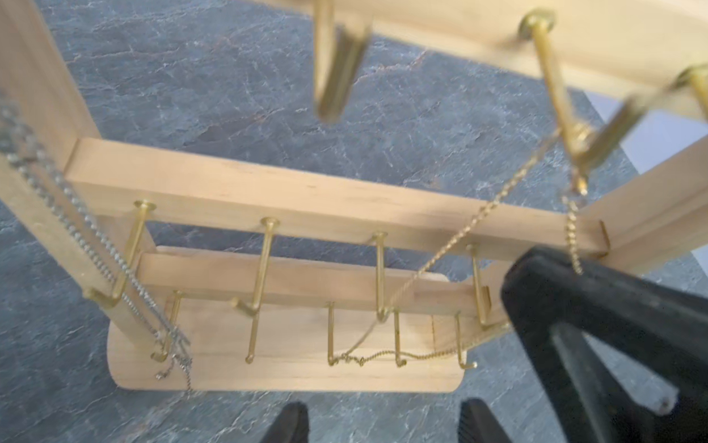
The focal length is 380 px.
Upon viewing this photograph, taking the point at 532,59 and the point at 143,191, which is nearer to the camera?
the point at 532,59

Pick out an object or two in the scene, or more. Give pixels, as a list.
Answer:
- gold necklace (580,177)

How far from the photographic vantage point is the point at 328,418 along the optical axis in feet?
0.903

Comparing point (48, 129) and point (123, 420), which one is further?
point (123, 420)

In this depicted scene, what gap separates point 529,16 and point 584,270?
0.183 ft

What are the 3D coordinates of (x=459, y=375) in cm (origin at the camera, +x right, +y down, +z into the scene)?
(8.5, 11.4, 30.3)

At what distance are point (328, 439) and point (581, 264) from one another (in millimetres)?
233

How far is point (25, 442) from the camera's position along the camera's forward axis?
0.234 m

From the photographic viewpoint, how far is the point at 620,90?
0.268 feet

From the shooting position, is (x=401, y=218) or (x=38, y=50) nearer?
(x=38, y=50)

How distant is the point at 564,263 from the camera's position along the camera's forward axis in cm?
9.2

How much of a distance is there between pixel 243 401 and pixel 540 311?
231 millimetres

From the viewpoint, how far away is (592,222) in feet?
0.545

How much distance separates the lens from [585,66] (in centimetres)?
7.7

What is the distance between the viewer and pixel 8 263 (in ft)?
0.881

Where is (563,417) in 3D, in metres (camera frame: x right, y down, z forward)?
(0.054, 0.047, 0.097)

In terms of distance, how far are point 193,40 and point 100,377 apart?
0.965 feet

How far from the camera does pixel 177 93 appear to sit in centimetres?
35.7
